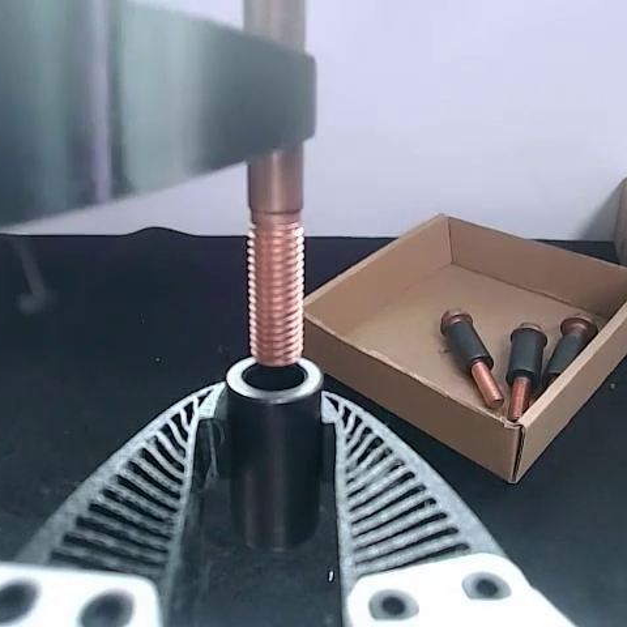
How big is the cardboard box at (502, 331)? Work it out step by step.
Actual size: about 16.3 cm
Edge pixels: (374, 255), (596, 387)
Apparent size = sqrt((596 - 374)^2 + (387 - 255)^2) = 258 px
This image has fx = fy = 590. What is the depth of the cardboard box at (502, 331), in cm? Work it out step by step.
Distance = focal length * actual size / apparent size = 590 * 16.3 / 258 = 37.3 cm
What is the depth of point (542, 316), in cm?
38.9
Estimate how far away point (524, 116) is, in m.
0.428
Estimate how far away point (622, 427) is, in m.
0.312
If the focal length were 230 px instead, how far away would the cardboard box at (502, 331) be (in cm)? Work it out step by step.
Distance = focal length * actual size / apparent size = 230 * 16.3 / 258 = 14.5 cm
